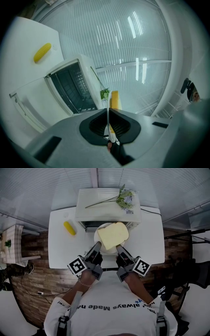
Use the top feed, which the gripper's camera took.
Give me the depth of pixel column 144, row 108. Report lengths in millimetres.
826mm
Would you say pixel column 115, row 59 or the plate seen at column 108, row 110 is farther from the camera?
pixel column 115, row 59
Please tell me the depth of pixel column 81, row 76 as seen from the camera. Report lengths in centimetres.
41.8cm
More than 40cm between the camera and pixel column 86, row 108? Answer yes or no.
no
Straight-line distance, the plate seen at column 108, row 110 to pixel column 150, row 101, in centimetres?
114.6cm
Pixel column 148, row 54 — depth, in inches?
15.4in
